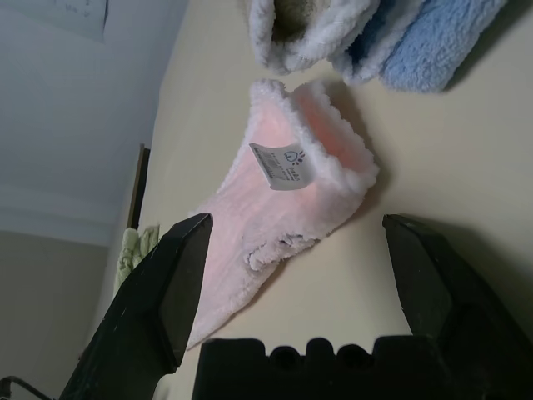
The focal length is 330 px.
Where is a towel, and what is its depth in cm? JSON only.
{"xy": [445, 32], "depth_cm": 10.4}
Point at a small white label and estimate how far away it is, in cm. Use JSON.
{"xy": [286, 166], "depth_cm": 15.0}
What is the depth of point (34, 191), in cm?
205.3
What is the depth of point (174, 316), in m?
0.087
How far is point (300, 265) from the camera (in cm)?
18.6
